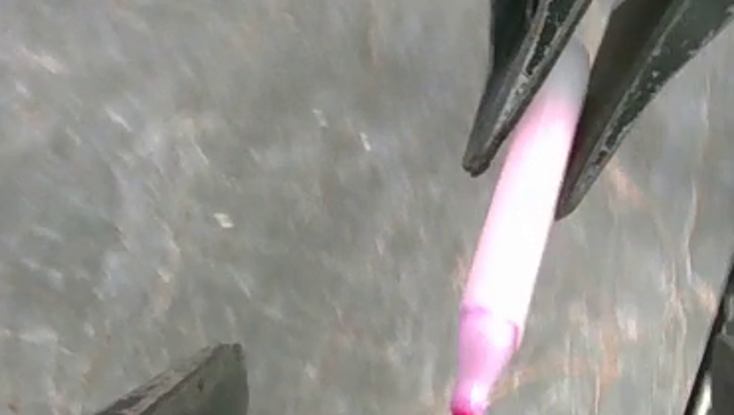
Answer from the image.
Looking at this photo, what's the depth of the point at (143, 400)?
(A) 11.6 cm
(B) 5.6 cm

A

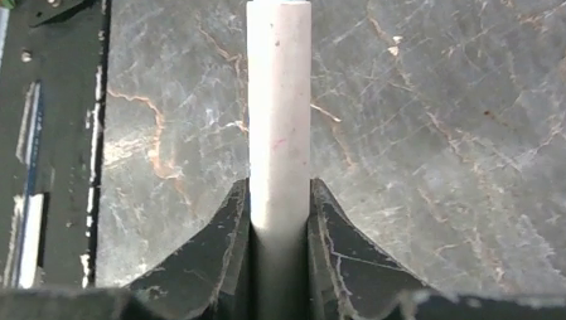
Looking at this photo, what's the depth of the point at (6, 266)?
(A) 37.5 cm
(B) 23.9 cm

A

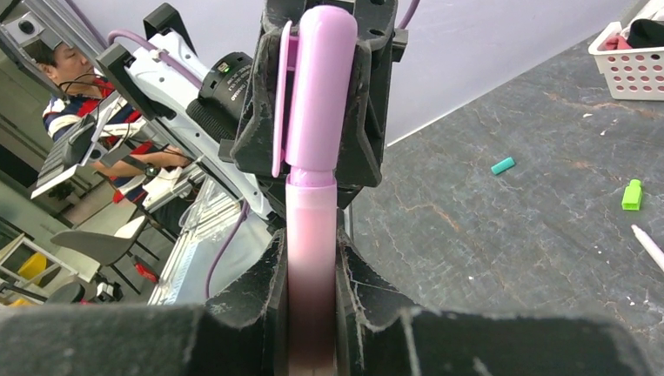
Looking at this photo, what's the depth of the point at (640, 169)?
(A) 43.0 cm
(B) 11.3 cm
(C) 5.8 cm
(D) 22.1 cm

A

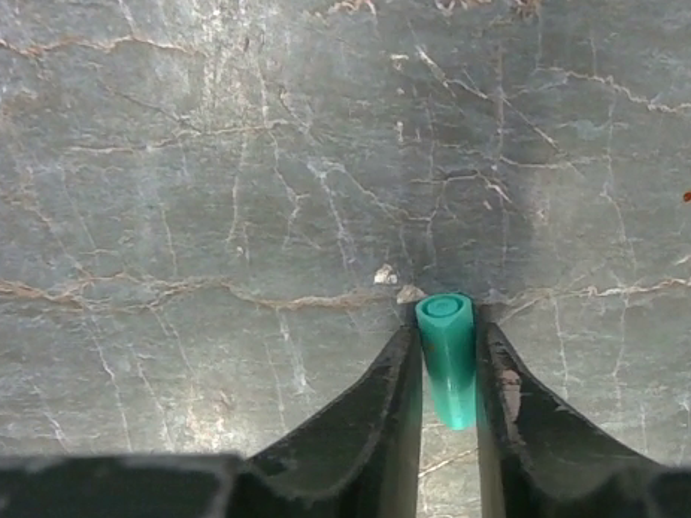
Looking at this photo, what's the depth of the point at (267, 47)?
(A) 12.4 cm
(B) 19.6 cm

A

